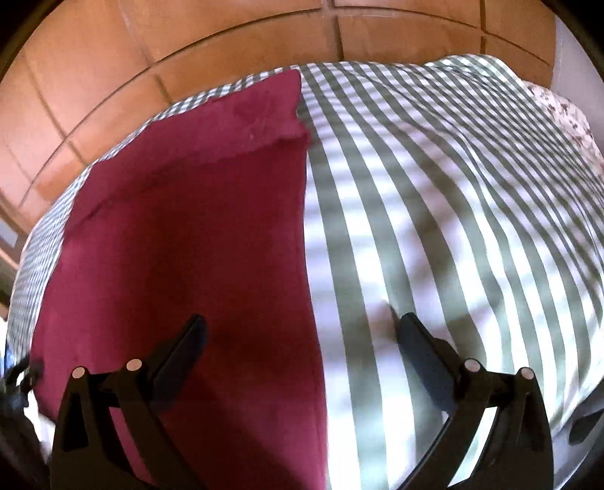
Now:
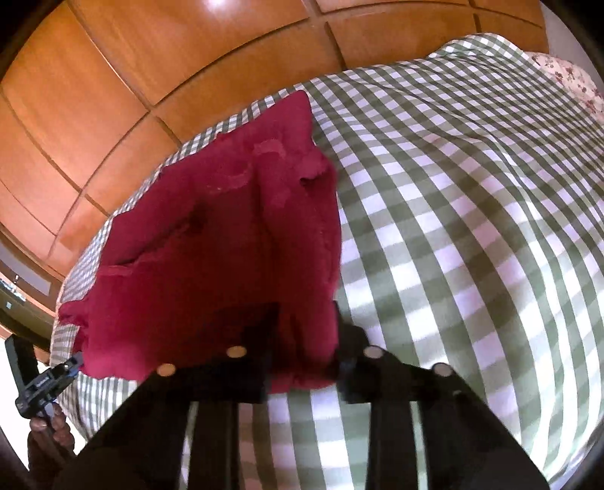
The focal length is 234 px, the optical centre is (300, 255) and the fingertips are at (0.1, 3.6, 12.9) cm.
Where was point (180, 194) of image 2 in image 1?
[165, 146]
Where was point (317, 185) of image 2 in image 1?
[292, 144]
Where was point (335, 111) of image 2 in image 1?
[322, 93]
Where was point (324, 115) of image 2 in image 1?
[312, 95]
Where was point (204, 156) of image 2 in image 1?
[194, 115]
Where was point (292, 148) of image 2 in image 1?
[276, 115]
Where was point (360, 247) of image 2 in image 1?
[320, 196]
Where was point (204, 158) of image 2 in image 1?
[194, 117]
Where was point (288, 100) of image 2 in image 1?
[282, 77]
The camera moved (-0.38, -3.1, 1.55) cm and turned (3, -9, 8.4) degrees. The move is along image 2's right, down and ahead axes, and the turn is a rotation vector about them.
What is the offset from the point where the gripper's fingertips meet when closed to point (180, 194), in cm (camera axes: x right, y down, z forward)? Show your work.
Same point in image 1: (165, 146)
Lens distortion: too large to triangulate
Depth: about 23.2 cm
Right of the camera: about -13.4 cm
Down from the camera: about -6.8 cm
Offset = (right, down, depth) - fingertips = (-13.4, -6.8, 23.2) - (0.1, 3.6, 12.9) = (-13.5, -10.4, 10.3) cm
Between the fingers? no
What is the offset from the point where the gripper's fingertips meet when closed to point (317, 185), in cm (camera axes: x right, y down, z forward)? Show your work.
Same point in image 1: (292, 144)
Lens distortion: too large to triangulate
Depth: about 17.7 cm
Right of the camera: about 1.4 cm
Down from the camera: about -5.5 cm
Offset = (right, down, depth) - fingertips = (1.4, -5.5, 17.7) - (0.1, 3.6, 12.9) = (1.3, -9.1, 4.8) cm
Between the fingers? no
